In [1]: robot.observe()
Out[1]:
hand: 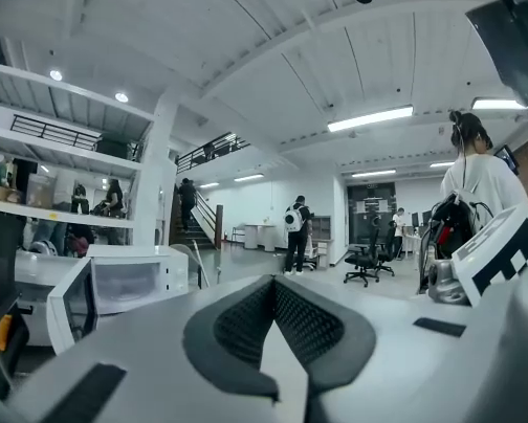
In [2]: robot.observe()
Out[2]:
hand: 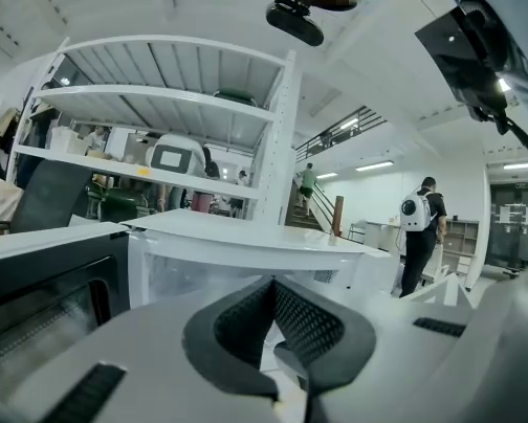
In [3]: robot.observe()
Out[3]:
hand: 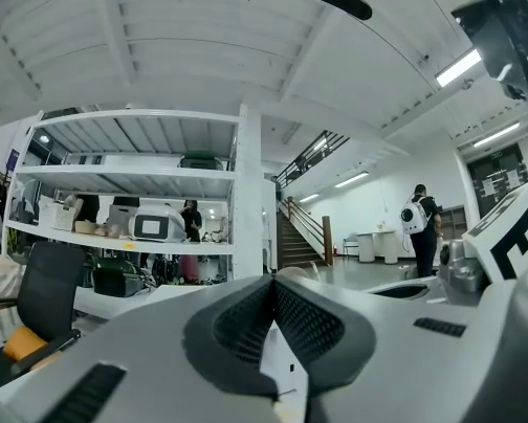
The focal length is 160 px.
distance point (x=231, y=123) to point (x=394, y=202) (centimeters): 391
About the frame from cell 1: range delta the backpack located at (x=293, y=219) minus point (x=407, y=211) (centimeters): -100
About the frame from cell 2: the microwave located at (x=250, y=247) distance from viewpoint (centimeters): 19
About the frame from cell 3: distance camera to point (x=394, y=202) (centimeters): 305
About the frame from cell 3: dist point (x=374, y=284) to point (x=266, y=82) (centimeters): 326
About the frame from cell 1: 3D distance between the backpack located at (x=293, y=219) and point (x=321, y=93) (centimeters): 222
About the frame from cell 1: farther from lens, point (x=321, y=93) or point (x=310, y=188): point (x=310, y=188)
